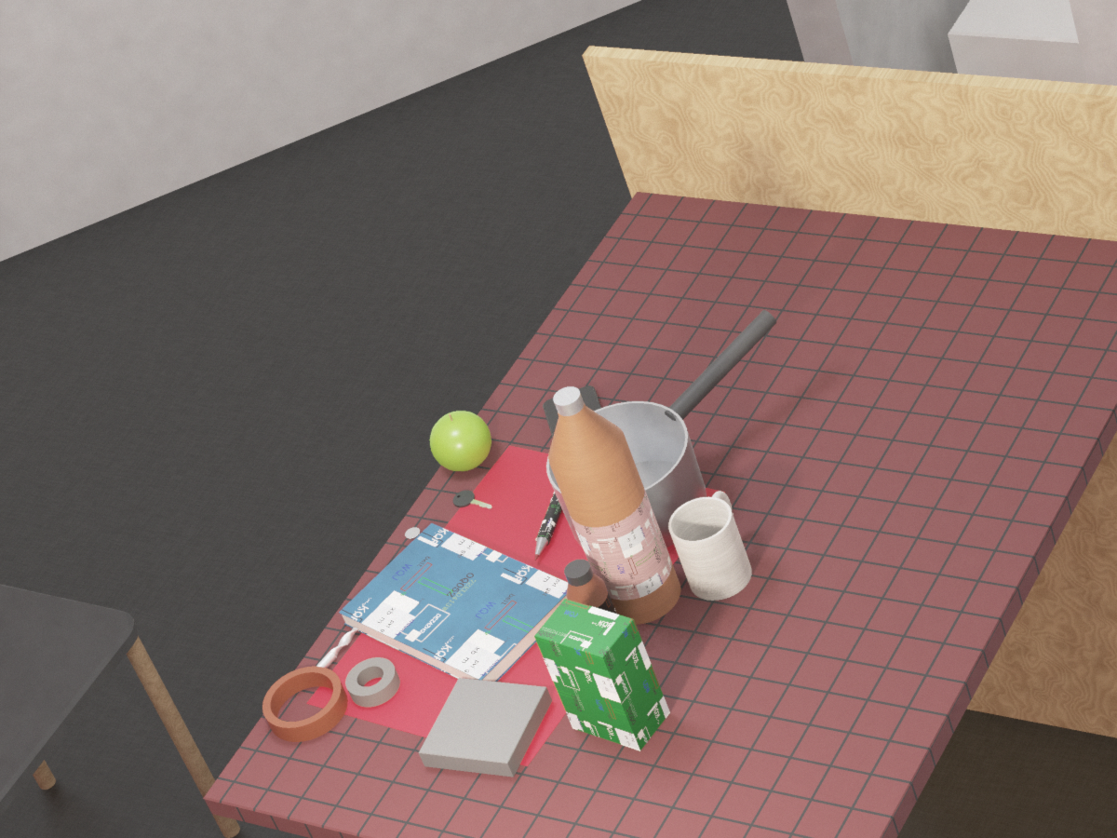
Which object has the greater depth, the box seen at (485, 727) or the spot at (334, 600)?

the spot at (334, 600)

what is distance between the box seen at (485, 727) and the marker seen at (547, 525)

33 centimetres

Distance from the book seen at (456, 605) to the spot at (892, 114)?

82 centimetres

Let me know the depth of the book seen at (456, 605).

369 centimetres

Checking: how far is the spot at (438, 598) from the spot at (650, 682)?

36 centimetres

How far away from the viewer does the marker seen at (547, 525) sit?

376 centimetres

